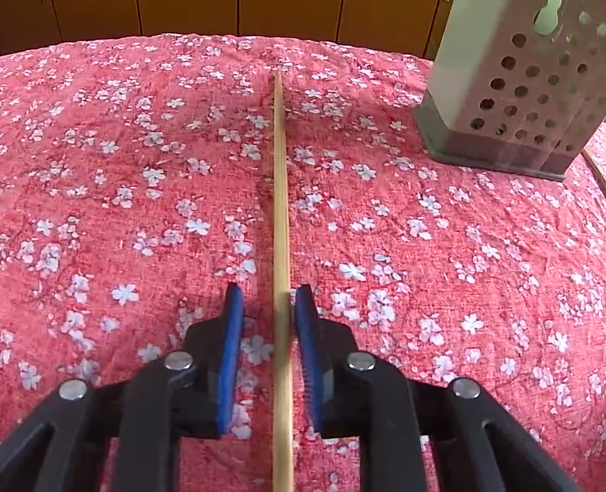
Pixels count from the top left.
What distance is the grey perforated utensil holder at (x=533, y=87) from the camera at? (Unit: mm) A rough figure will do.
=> 149 mm
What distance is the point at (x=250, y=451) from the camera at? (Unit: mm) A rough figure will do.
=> 103 mm
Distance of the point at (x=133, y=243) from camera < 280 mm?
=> yes
